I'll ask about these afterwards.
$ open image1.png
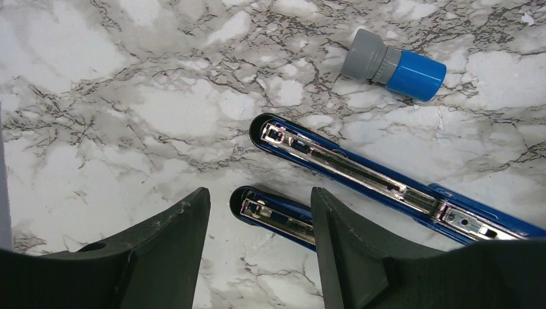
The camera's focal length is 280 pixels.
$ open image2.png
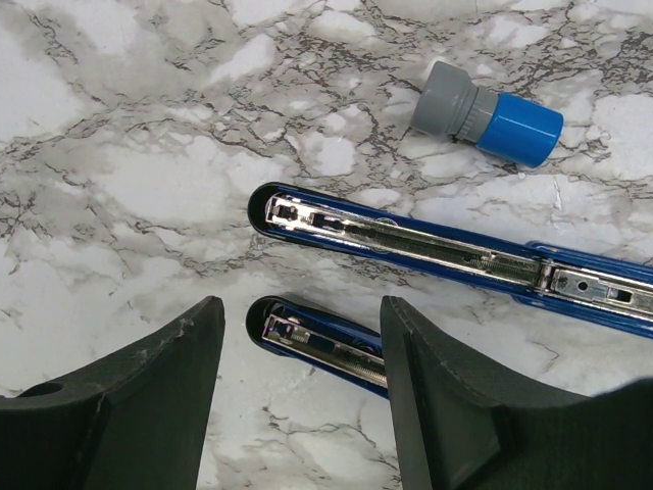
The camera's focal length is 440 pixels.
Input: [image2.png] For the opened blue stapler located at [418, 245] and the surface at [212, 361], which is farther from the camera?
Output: The opened blue stapler located at [418, 245].
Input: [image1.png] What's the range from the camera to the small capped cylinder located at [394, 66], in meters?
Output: 0.186 m.
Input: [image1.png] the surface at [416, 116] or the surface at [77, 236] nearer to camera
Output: The surface at [416, 116].
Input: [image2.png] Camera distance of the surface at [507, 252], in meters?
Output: 0.202 m.
